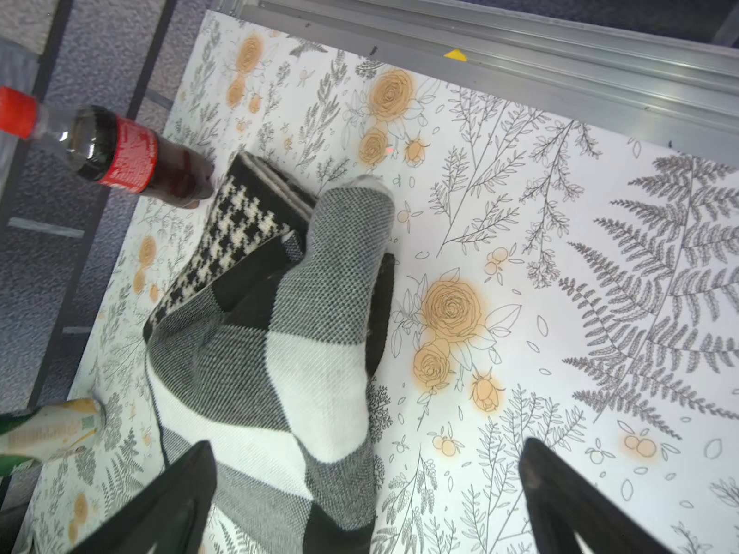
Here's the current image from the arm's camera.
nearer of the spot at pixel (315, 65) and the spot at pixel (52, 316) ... The spot at pixel (315, 65).
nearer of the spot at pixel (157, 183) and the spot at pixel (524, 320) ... The spot at pixel (524, 320).
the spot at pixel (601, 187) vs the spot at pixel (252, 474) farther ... The spot at pixel (252, 474).
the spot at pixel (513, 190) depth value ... 217 mm.
